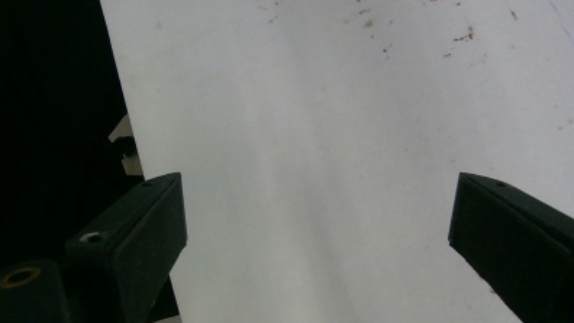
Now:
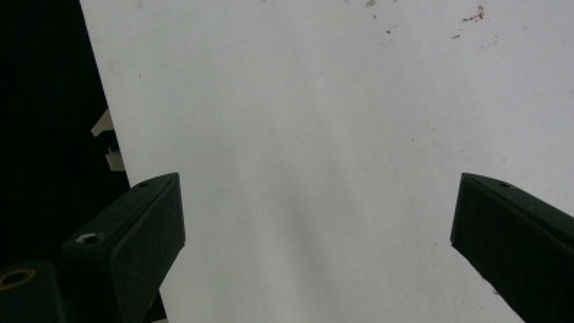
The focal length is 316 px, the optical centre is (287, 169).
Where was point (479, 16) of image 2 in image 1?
[469, 36]
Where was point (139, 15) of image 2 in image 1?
[159, 35]
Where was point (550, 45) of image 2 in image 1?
[535, 63]
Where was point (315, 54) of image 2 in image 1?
[317, 70]
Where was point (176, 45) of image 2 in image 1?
[191, 62]
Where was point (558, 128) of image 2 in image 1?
[543, 140]
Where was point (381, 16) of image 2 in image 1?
[379, 36]
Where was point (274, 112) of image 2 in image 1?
[279, 123]
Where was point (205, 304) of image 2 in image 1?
[213, 299]
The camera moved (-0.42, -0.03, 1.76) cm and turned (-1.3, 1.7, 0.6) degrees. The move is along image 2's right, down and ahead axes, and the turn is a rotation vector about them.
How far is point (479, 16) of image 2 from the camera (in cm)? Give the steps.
In image 1: (469, 36)
Lens distortion: small
With the camera's turn undone = (469, 36) rotated by (1.3, -1.7, -0.6) degrees = (457, 28)
Parallax in x = 457 − 479 = -22 px
Pixels from centre = 457 − 287 = 170 px
Depth = (focal length × move right − pixels from centre × move ahead) / parallax = (316 × (-0.42) − 170 × 1.76) / (-22) = (-132.72 − 299.2) / (-22) = -431.92 / (-22) = 19.6 cm
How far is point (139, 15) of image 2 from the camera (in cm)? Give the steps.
In image 1: (159, 35)
Lens distortion: small
With the camera's turn undone = (159, 35) rotated by (1.3, -1.7, -0.6) degrees = (145, 26)
Parallax in y = 26 − 15 = 11 px
Pixels from centre = 26 − 169 = -143 px
Depth = (focal length × move down − pixels from centre × move ahead) / parallax = (316 × (-0.03) − (-143) × 1.76) / 11 = (-9.48 − (-251.68)) / 11 = 242.2 / 11 = 22.0 cm
